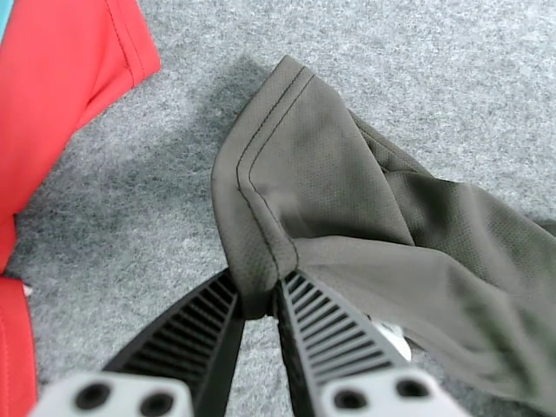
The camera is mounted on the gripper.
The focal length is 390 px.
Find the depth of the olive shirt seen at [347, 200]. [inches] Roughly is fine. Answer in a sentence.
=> The olive shirt seen at [347, 200] lies at roughly 7 inches from the camera.
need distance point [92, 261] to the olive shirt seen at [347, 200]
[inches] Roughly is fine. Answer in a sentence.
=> From point [92, 261] to the olive shirt seen at [347, 200] it is 5 inches.
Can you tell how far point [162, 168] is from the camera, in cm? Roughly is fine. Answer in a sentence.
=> Point [162, 168] lies at roughly 20 centimeters from the camera.
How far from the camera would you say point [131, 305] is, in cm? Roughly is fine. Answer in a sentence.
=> Point [131, 305] has a depth from the camera of 19 centimeters.
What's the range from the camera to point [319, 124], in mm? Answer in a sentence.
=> Point [319, 124] is at a depth of 188 millimeters.
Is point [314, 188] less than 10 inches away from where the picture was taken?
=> yes
